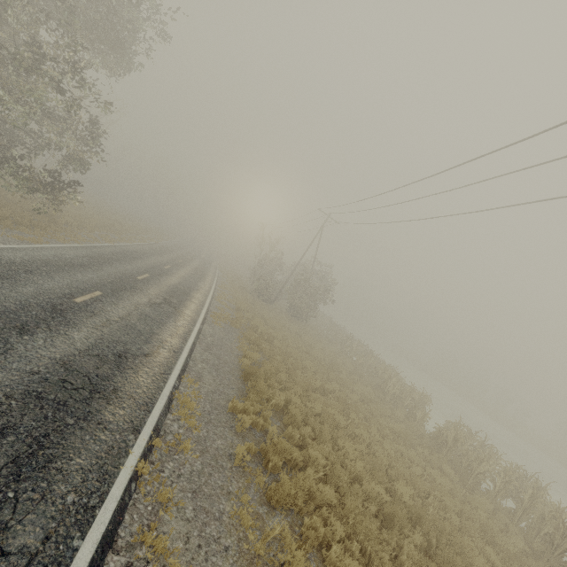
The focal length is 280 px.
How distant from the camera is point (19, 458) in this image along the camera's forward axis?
383 centimetres

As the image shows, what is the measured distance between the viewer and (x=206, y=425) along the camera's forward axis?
6844mm

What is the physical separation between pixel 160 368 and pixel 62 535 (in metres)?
4.53

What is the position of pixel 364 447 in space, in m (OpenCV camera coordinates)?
(2.65, 5.37, 9.27)

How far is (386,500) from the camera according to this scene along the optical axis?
7.19 m

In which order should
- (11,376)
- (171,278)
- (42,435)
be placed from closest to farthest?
1. (42,435)
2. (11,376)
3. (171,278)

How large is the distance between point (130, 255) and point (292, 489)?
1717 cm

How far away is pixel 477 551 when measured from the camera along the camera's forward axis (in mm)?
6992

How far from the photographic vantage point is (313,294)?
2886 cm

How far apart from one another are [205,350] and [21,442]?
6983mm

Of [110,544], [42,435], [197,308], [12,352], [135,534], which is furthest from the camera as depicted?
[197,308]

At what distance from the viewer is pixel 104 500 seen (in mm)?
3957

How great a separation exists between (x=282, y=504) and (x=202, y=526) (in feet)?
5.88

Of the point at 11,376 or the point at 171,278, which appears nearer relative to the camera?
the point at 11,376

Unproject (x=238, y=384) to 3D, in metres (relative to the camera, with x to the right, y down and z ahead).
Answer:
(-1.53, 3.47, 9.70)

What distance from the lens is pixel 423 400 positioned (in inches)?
728

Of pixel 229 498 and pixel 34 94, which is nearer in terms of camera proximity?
pixel 229 498

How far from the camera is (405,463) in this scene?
10.2m

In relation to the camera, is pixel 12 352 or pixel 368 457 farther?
pixel 368 457

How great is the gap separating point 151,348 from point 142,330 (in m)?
1.04

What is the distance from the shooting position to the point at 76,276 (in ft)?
34.4

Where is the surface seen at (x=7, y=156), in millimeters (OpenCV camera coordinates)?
(-13719, -6320, 14094)
